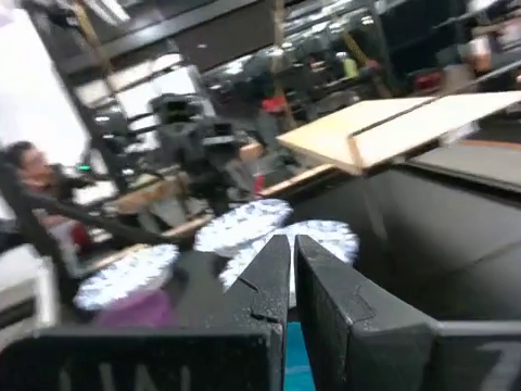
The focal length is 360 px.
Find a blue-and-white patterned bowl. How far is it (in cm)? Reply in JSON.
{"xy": [122, 276], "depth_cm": 68.6}
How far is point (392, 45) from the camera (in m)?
4.543
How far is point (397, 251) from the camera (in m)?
0.439
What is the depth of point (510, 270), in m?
0.333
